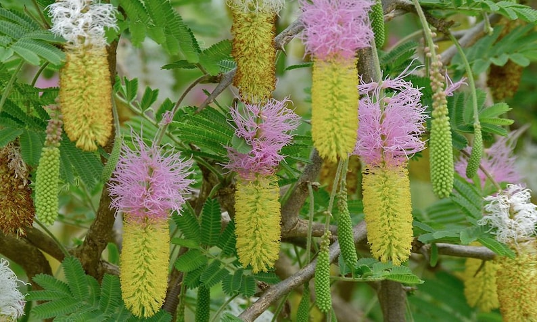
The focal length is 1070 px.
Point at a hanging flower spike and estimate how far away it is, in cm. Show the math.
Position in the image: (389, 162)
Endpoints: (388, 260), (389, 80)
Size in pixels = sqrt((389 - 388)^2 + (260 - 80)^2) = 180 px
True size: about 7.1 cm
Depth = focal length * true size / size in pixels = 1070 * 7.1 / 180 = 42.2 cm
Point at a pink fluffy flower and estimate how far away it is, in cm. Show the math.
Position in the image: (389, 122)
Endpoints: (381, 164), (403, 72)
Size in pixels = sqrt((403 - 381)^2 + (164 - 72)^2) = 95 px
True size: about 3.8 cm
Depth = focal length * true size / size in pixels = 1070 * 3.8 / 95 = 42.8 cm
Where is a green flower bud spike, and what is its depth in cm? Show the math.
Position in the image: (49, 171)
Endpoints: (44, 224), (55, 106)
Size in pixels = sqrt((55 - 44)^2 + (224 - 106)^2) = 119 px
True size: about 4.4 cm
Depth = focal length * true size / size in pixels = 1070 * 4.4 / 119 = 39.6 cm
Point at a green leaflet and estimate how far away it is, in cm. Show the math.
Position in the image: (210, 222)
Endpoints: (209, 245), (212, 199)
Size in pixels = sqrt((212 - 209)^2 + (245 - 199)^2) = 46 px
True size: about 2.1 cm
Depth = focal length * true size / size in pixels = 1070 * 2.1 / 46 = 48.8 cm
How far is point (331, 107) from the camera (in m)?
0.38
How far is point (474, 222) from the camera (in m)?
0.51
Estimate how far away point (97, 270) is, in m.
0.52
